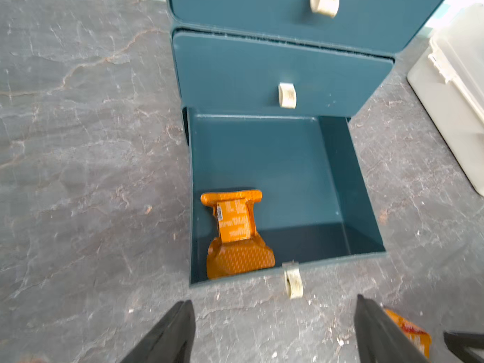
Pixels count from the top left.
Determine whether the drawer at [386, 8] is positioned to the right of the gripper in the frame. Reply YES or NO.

YES

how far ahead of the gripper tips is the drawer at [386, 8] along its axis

Roughly 14 centimeters ahead of the tips.

